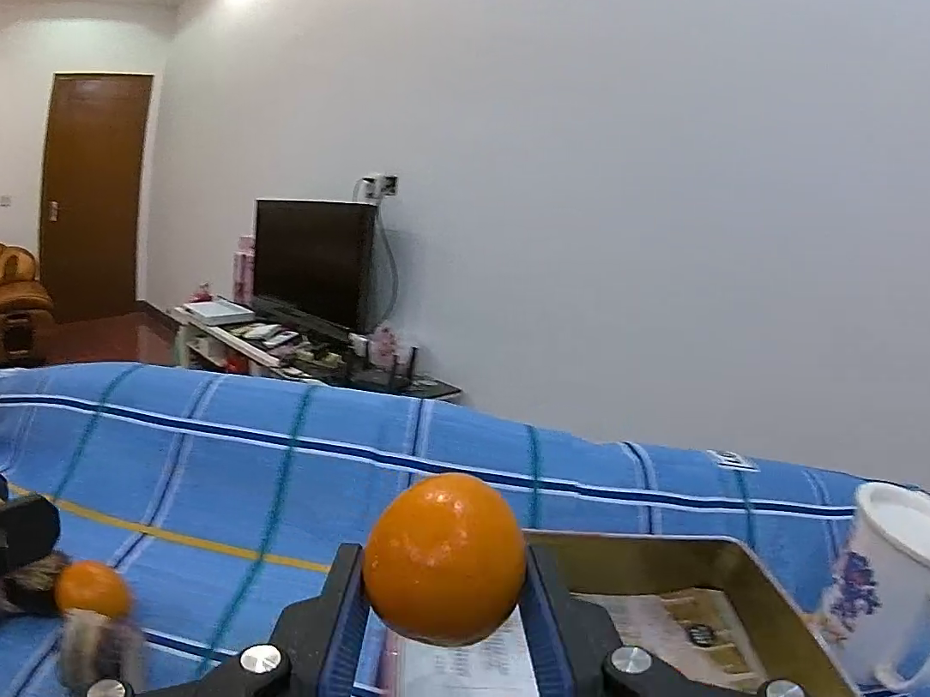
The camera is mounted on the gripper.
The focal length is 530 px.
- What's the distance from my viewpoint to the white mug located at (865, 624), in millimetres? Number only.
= 207
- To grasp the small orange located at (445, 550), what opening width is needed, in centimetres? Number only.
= 3.4
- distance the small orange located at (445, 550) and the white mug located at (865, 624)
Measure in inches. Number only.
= 10.8
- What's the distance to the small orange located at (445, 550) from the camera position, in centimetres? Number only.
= 10.0
